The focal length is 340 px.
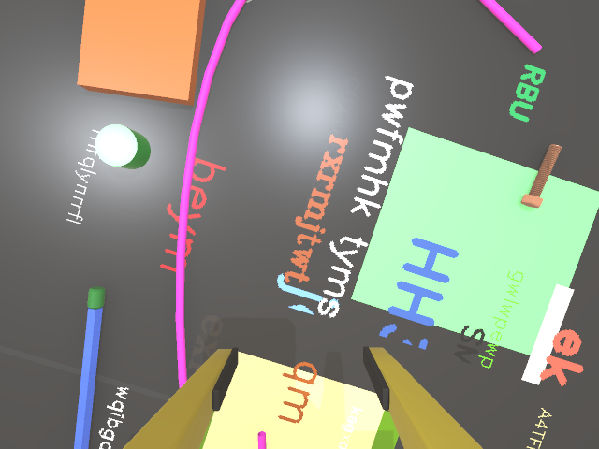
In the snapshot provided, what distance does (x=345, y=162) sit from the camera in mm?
196

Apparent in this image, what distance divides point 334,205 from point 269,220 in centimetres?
3.9

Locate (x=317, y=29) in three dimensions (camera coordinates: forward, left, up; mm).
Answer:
(191, -10, 109)

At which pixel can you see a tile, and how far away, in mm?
(142, 48), 180 mm

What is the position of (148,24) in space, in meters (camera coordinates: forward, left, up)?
(0.179, 0.079, 0.105)

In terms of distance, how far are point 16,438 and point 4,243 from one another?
0.377 feet

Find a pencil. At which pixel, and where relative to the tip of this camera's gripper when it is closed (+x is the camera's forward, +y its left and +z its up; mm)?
[89, 366], offset (72, 118, -34)

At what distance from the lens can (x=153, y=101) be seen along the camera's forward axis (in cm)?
19.1

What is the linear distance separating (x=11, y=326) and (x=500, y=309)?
11.22 inches

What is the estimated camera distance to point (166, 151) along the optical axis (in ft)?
0.634

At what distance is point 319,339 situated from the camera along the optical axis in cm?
20.2

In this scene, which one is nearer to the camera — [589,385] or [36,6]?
[36,6]

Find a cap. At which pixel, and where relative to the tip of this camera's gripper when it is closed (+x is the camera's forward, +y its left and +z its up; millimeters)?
(123, 147), offset (56, 91, 85)

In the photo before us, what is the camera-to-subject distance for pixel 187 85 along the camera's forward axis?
0.596ft

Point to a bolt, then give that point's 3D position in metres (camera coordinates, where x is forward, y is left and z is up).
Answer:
(541, 178), at (0.192, -0.135, 0.026)

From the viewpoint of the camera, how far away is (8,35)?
18.8 cm

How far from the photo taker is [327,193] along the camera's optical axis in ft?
0.645

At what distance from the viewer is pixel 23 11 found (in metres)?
0.187

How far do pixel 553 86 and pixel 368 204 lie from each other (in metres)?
0.125
